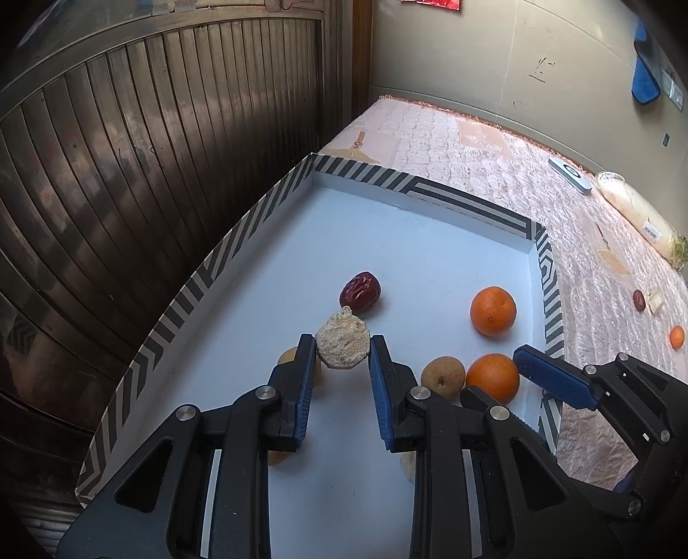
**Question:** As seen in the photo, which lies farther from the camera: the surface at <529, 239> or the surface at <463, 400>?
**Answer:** the surface at <529, 239>

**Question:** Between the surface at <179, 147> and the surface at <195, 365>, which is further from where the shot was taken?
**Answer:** the surface at <179, 147>

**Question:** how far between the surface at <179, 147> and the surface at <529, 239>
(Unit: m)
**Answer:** approx. 0.358 m

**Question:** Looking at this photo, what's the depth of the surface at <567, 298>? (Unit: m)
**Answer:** approx. 0.170 m

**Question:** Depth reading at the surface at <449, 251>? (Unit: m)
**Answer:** approx. 0.198 m

